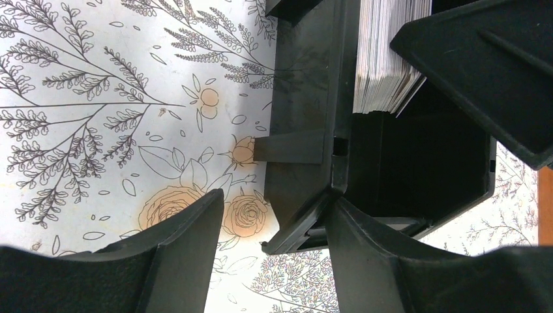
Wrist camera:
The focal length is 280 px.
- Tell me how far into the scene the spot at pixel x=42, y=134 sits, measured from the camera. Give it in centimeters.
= 12.6
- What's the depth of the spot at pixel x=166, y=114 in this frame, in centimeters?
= 15.1
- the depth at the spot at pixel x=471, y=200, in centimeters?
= 16.8
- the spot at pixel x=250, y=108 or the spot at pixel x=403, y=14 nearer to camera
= spot at pixel x=403, y=14
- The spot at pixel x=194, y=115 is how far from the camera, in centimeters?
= 15.8
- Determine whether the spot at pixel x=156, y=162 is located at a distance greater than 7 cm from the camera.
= Yep
